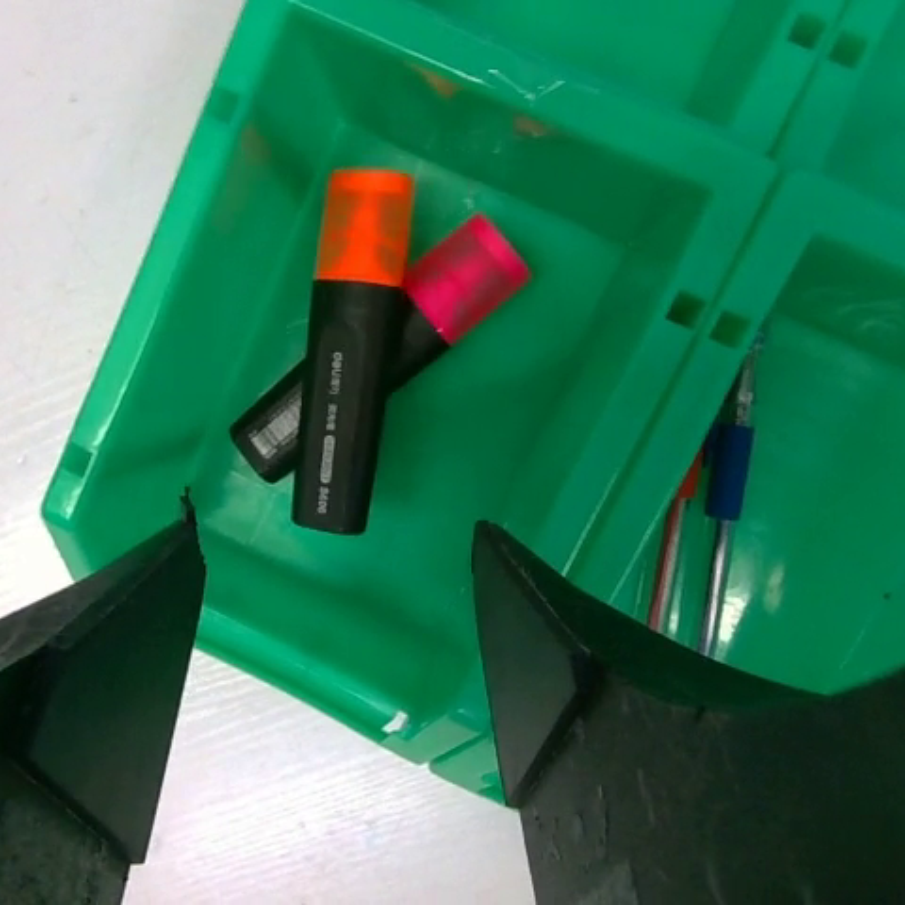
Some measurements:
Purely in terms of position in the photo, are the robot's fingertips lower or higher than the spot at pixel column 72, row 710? higher
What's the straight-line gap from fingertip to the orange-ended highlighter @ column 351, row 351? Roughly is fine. 8 centimetres
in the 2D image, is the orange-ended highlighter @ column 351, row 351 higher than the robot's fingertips yes
